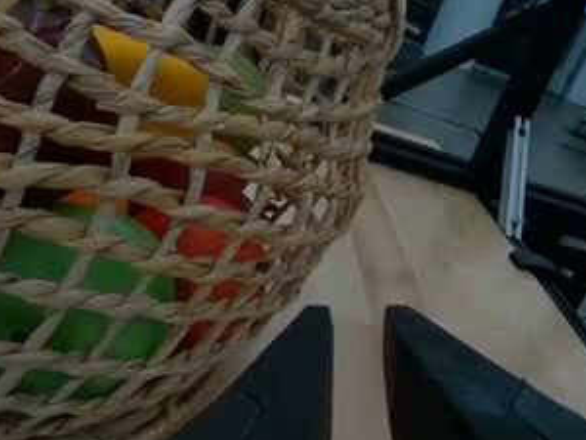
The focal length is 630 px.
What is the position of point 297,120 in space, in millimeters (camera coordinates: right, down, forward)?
(2, -39, 249)

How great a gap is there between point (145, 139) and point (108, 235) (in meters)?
0.03

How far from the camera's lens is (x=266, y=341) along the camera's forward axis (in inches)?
14.20

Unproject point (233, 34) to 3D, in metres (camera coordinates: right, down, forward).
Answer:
(-0.020, -0.064, 0.219)

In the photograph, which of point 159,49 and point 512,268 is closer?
point 159,49

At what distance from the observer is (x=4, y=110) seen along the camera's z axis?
0.18 metres

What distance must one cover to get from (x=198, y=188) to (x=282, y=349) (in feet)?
0.46

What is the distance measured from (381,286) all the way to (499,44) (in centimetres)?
49.2

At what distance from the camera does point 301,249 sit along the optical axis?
280 mm

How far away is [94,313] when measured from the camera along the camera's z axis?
0.22 metres

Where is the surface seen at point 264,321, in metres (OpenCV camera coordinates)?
(-0.013, 0.048, 0.301)

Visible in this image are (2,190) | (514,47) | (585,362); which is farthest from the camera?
(514,47)

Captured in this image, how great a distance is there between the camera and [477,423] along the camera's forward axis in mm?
66

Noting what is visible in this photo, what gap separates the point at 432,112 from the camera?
89.3 centimetres

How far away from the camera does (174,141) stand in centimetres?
20.7

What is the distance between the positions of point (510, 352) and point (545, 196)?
1.394 ft

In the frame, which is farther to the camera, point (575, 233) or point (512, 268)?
point (575, 233)

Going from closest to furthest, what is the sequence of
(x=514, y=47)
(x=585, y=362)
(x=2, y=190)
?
(x=2, y=190), (x=585, y=362), (x=514, y=47)

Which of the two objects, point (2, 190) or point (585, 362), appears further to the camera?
point (585, 362)

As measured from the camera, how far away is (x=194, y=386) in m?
0.29

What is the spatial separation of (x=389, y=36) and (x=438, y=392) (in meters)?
0.26

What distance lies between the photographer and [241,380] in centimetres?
7.5

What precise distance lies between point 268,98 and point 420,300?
0.28m
